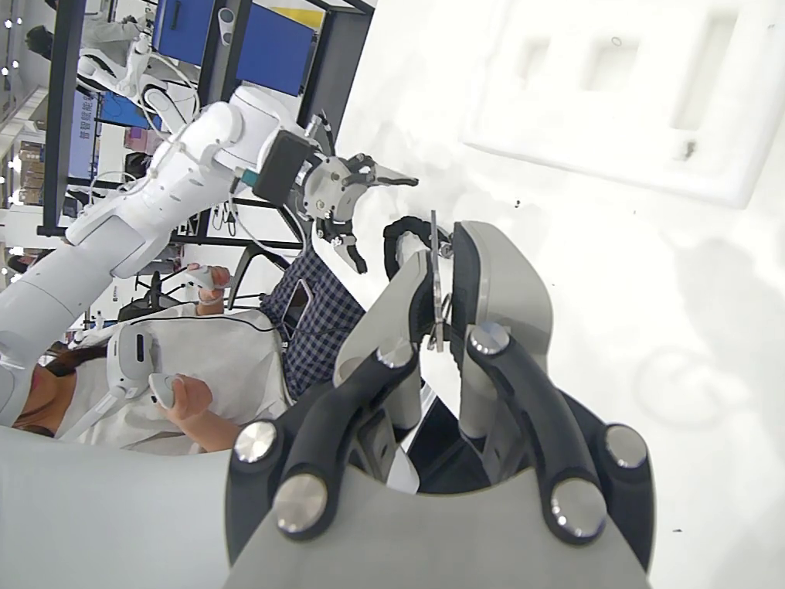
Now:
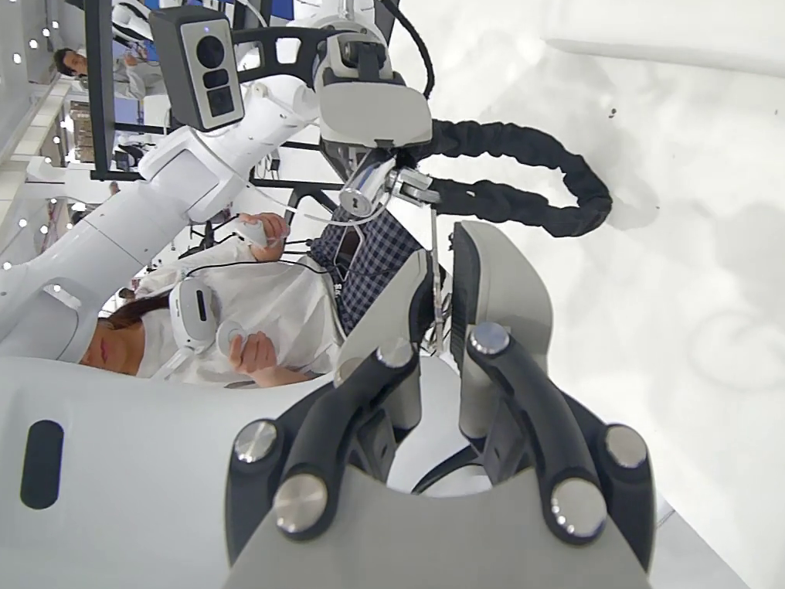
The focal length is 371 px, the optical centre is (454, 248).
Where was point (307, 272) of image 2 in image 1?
[254, 328]
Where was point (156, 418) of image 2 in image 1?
[86, 483]
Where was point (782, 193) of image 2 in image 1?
[643, 276]
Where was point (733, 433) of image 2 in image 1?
hidden
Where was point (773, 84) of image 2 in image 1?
[632, 189]
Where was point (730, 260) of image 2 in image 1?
[609, 330]
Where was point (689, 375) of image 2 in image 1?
hidden
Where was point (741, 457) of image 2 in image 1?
hidden
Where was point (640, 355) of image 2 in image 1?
hidden
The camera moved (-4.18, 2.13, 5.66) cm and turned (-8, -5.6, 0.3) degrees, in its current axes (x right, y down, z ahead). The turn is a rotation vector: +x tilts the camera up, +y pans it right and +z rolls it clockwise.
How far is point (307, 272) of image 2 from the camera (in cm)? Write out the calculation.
In image 1: (254, 328)
Lens distortion: small
Corrected for the turn = (254, 328) rotated by (8, 5.6, -0.3) degrees = (302, 274)
Shift in x = 302 − 307 = -5 px, too small to triangulate
Depth by eye ≈ 91.9 cm
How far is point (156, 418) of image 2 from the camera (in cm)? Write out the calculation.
In image 1: (86, 483)
Lens distortion: too large to triangulate
Depth by eye ≈ 32.4 cm
